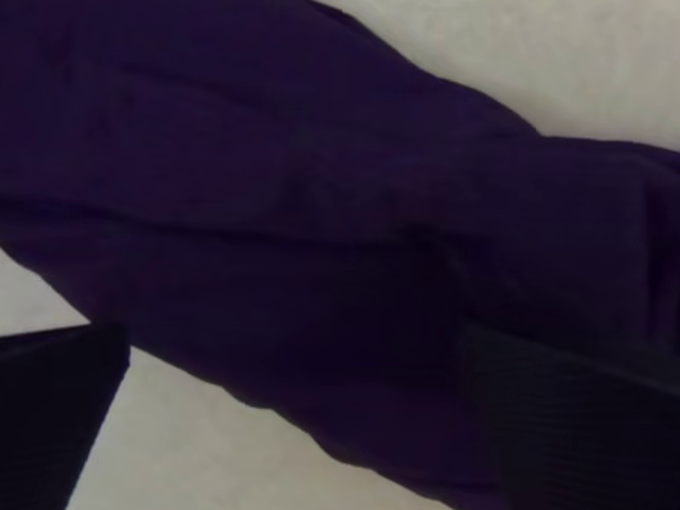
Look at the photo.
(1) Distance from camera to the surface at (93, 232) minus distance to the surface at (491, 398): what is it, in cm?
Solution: Approximately 7.0 cm.
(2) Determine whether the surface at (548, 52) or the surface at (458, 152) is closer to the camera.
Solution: The surface at (458, 152).
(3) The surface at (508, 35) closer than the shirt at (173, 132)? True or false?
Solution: False.
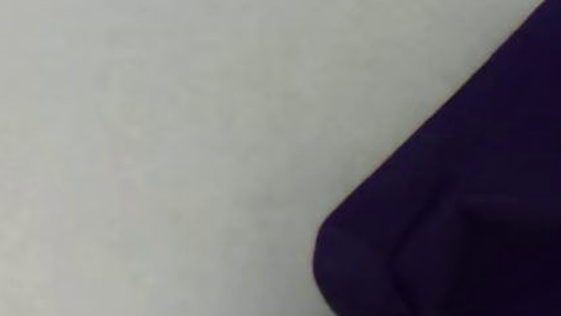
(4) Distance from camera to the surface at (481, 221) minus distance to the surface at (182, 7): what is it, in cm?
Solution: Approximately -6.5 cm.
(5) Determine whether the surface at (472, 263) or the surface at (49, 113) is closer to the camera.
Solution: The surface at (472, 263).
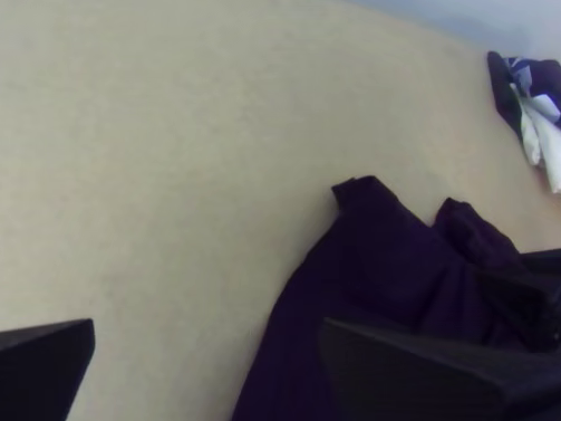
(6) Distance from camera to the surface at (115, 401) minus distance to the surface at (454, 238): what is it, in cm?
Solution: Approximately -14.2 cm.
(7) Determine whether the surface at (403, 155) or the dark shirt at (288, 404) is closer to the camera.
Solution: The dark shirt at (288, 404).
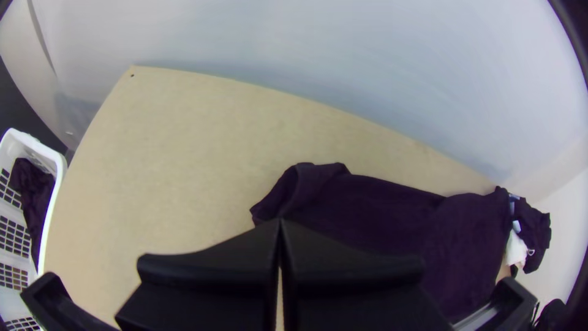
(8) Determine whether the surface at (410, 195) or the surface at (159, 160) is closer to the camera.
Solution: The surface at (159, 160).
